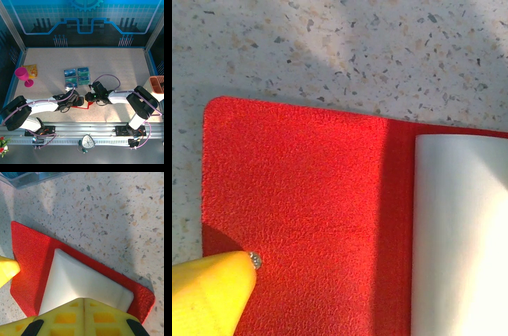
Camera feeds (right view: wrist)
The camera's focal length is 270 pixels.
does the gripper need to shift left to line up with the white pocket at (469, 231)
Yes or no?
no
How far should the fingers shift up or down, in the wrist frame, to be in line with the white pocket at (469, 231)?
3 mm up
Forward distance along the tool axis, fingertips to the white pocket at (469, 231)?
around 15 mm
